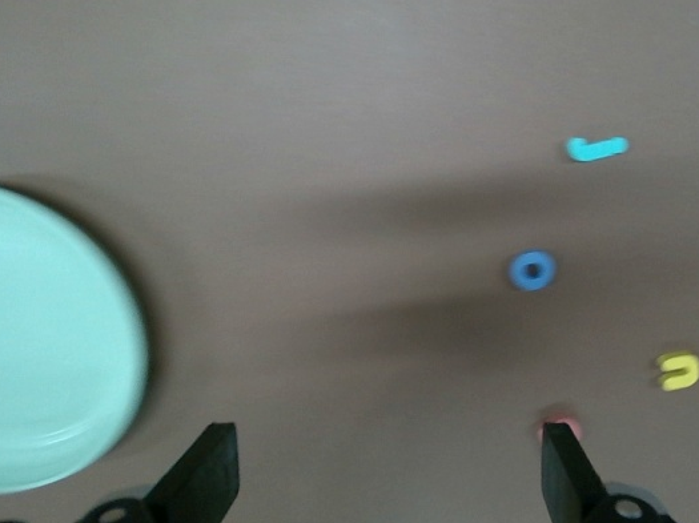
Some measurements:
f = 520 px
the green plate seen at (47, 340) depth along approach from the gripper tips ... 0.157 m.
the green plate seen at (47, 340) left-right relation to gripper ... Left.
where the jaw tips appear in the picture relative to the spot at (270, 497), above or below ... Above.
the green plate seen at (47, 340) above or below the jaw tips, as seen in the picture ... Above.
